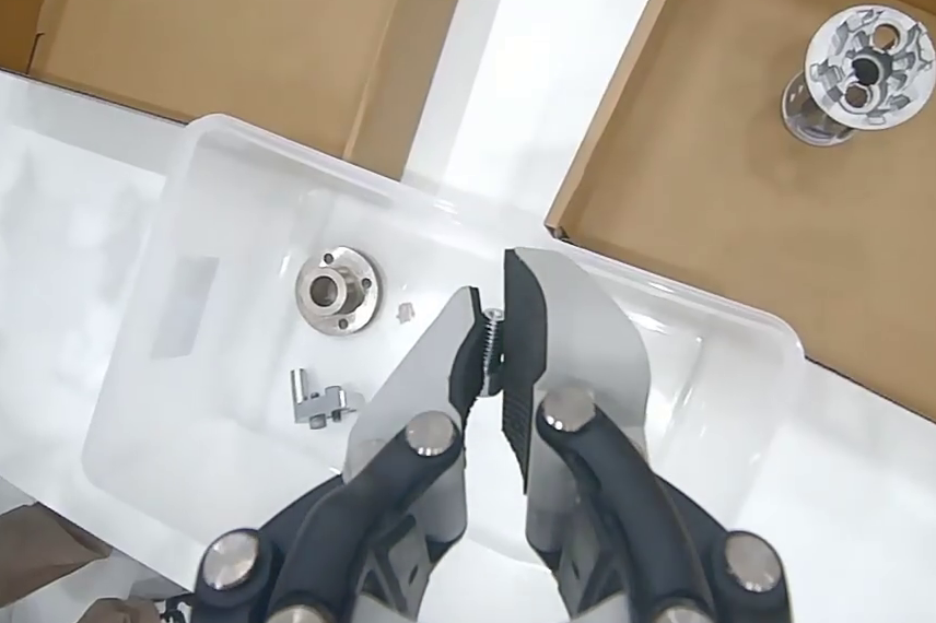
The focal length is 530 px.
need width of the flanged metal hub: 50 mm.
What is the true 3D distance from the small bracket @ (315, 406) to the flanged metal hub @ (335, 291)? 71 mm.
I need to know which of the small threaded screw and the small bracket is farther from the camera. The small bracket.
